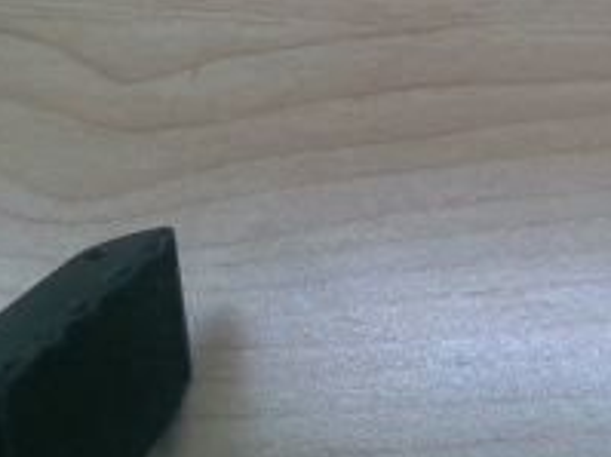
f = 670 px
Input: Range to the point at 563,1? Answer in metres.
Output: Around 0.118 m.
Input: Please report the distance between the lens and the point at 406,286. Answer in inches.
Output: Around 3.9 in.
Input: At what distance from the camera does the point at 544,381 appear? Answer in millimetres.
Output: Around 90 mm.
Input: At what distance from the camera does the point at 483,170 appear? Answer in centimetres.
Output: Around 10.5 cm.
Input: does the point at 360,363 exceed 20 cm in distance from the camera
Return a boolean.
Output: False
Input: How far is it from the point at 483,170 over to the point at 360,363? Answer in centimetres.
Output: Around 3.7 cm.
